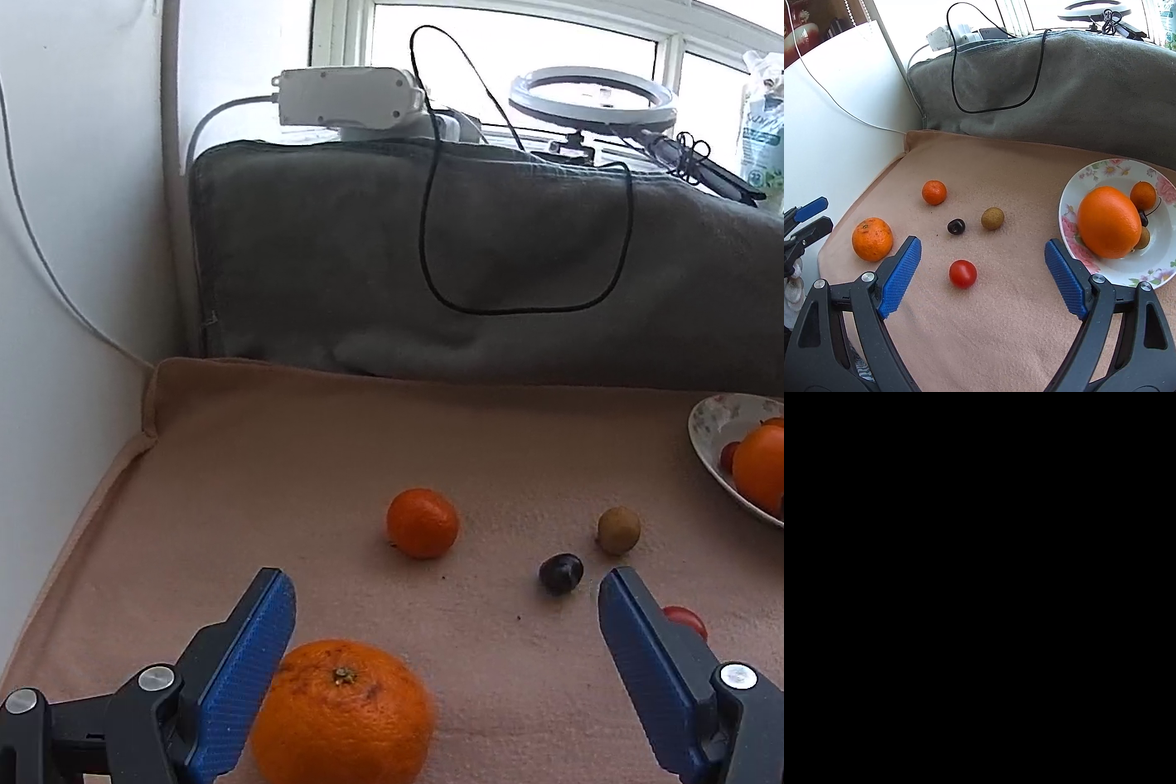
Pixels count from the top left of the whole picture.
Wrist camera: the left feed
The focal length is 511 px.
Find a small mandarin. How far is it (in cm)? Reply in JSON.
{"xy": [422, 523], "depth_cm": 27.4}
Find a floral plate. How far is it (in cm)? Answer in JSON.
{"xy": [711, 421], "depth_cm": 38.7}
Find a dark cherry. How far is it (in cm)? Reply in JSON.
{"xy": [559, 572], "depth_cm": 26.5}
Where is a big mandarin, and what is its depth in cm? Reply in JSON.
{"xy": [344, 725], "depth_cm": 15.3}
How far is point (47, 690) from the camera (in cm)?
17.5
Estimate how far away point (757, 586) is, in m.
0.27
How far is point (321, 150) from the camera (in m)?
0.33
